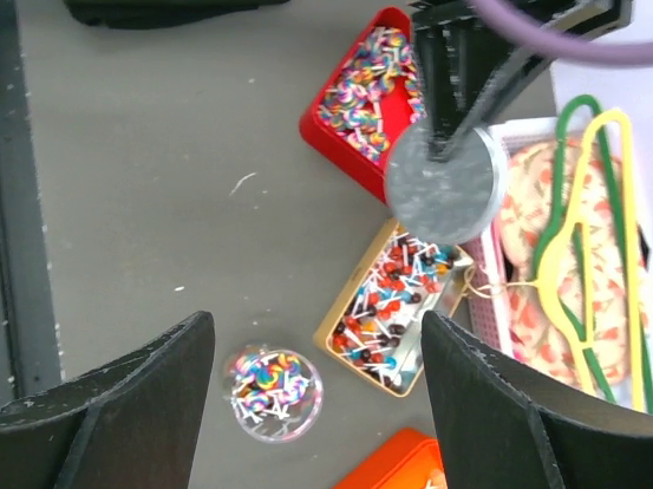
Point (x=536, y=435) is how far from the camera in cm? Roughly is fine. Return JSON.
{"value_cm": 7}
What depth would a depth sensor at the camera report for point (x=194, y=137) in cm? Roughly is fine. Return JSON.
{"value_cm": 51}
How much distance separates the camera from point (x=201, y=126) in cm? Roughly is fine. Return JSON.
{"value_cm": 51}
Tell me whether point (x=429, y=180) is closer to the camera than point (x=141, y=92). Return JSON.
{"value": true}
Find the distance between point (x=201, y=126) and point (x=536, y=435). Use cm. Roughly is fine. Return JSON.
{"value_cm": 50}
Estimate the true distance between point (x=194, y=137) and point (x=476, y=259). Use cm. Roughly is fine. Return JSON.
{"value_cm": 35}
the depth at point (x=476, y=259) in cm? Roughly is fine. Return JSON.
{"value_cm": 55}
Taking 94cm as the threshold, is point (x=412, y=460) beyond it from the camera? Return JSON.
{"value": false}
